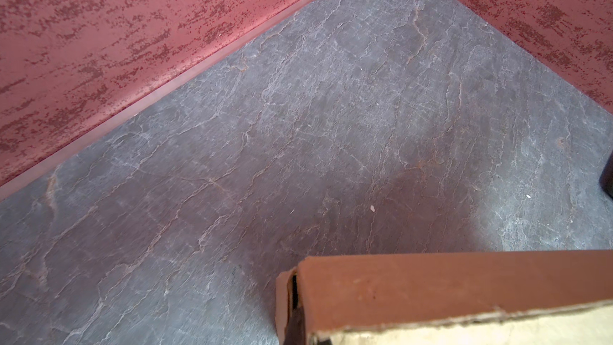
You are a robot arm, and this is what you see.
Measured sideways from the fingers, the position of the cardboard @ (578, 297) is 111 mm to the right.
